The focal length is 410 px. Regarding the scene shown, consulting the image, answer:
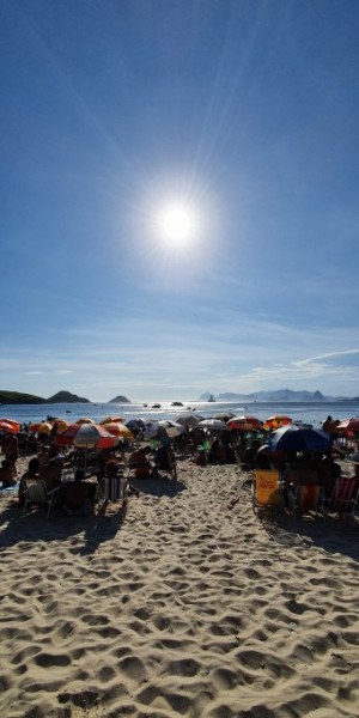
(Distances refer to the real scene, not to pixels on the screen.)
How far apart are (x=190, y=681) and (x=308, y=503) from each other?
540 centimetres

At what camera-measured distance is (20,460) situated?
17.9 metres

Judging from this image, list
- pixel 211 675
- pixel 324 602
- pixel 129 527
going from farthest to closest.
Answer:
pixel 129 527, pixel 324 602, pixel 211 675

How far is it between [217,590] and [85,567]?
1897mm

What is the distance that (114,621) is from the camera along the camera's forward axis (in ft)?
13.8

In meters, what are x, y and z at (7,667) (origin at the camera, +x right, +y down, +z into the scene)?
(-1.48, 2.66, 3.50)

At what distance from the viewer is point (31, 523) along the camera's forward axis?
789cm

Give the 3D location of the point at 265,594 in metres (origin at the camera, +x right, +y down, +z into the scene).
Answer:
(1.02, 2.81, 4.86)

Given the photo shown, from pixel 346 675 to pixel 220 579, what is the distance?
2.04 m

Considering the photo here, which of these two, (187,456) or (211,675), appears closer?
(211,675)

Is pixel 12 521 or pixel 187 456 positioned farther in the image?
pixel 187 456

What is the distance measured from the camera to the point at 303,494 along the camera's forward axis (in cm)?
809

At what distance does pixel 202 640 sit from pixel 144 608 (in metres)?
0.86

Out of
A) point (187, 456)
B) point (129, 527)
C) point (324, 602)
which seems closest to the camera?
point (324, 602)

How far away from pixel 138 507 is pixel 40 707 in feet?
20.4

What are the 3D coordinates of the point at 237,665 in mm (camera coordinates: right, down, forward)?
(501, 2652, 3512)

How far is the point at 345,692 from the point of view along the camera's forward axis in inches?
126

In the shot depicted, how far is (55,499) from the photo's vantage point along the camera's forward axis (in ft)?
28.6

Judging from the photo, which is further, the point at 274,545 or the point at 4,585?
the point at 274,545

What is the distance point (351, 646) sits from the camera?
3814mm

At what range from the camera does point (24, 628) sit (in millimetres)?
4094

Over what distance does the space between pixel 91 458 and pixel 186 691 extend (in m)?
13.0

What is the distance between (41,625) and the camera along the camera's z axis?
4.17 meters
